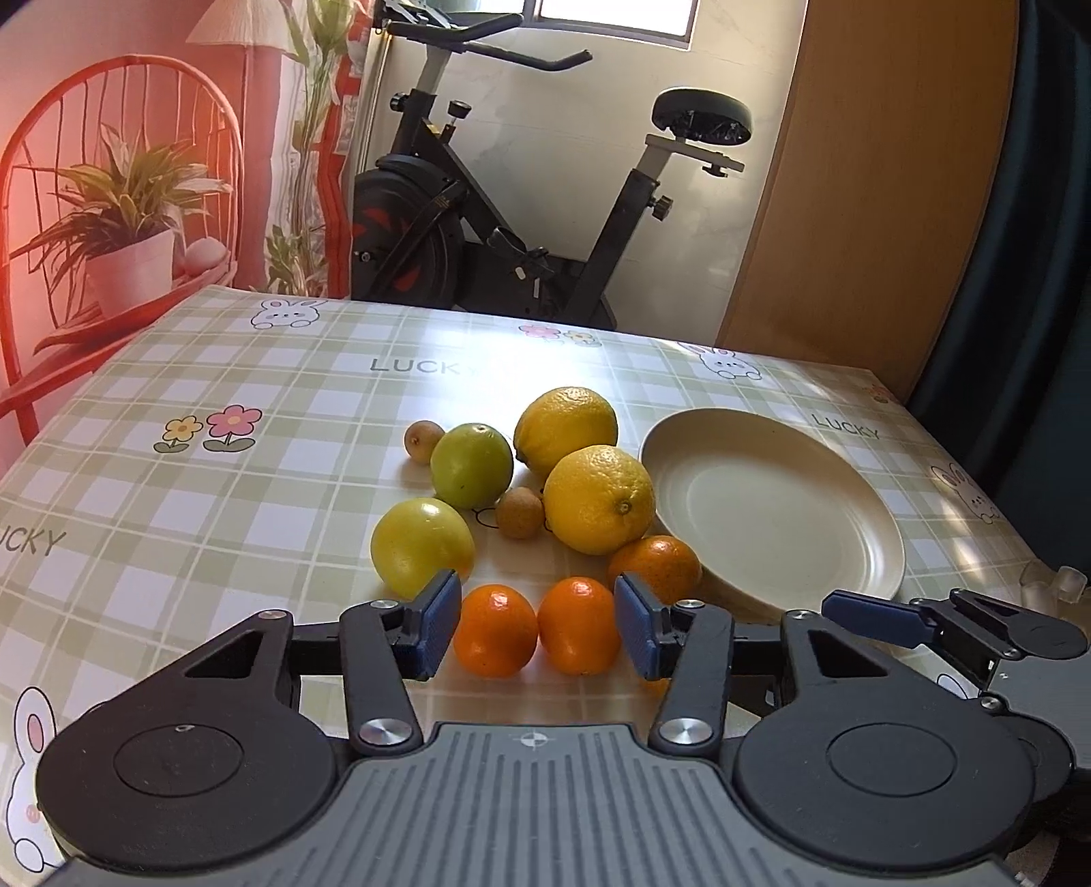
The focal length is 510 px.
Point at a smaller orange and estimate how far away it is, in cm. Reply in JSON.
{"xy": [665, 561], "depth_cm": 22.6}
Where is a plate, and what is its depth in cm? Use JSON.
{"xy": [782, 522], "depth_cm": 30.8}
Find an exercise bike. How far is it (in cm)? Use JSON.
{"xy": [414, 254], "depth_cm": 110.8}
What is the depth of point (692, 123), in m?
0.723
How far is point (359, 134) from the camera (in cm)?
91.4
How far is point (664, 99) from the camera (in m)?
0.676
